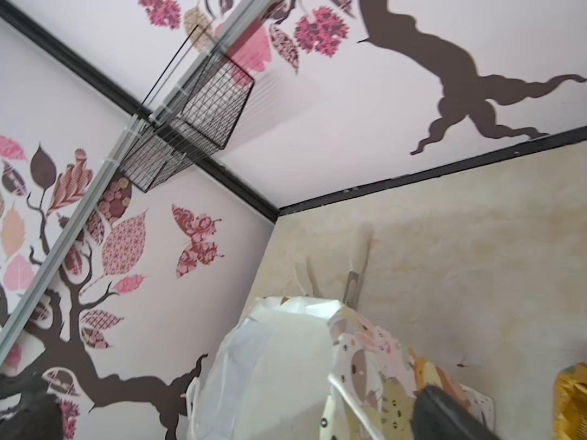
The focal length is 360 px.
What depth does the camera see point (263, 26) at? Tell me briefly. Somewhere near 584 millimeters.
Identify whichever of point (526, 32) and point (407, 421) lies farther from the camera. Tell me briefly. Point (526, 32).
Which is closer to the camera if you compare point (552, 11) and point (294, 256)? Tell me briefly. Point (552, 11).
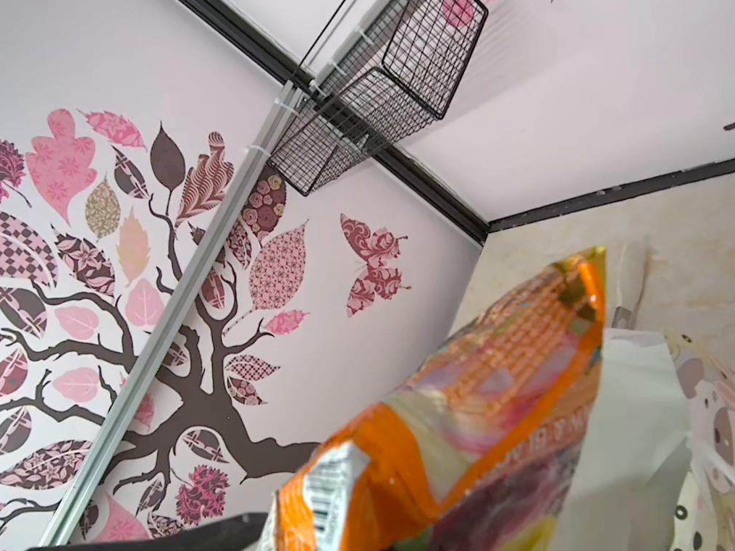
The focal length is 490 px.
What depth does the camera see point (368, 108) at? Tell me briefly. Somewhere near 834 millimeters.
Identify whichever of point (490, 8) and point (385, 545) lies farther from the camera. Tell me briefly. Point (490, 8).
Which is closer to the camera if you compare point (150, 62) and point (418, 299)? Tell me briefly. Point (150, 62).
